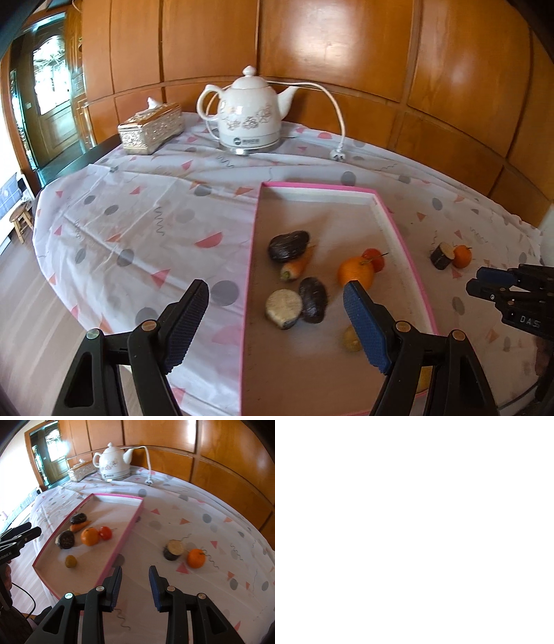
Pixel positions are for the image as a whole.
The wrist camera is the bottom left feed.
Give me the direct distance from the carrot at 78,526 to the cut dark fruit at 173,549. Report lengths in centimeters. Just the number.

23.0

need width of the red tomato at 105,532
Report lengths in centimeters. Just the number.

2.6

